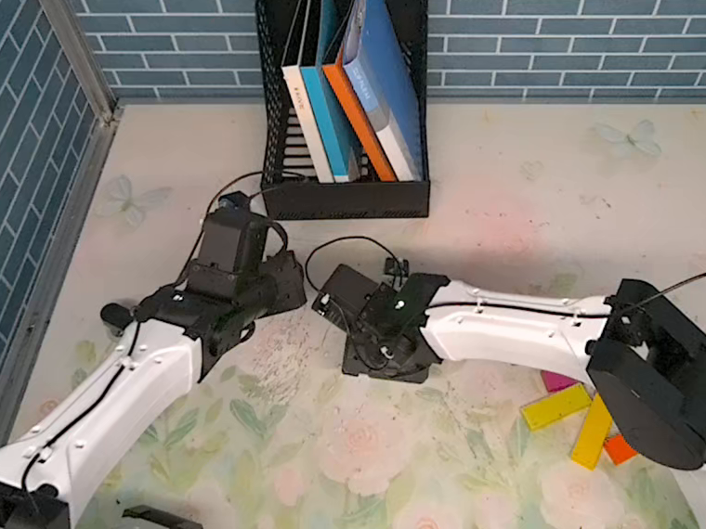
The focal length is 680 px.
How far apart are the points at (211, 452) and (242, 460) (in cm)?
4.1
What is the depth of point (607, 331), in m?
0.539
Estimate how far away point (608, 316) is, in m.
0.544
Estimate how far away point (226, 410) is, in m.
0.886
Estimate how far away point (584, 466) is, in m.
0.839
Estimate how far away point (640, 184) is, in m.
1.133
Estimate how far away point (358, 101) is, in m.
0.898
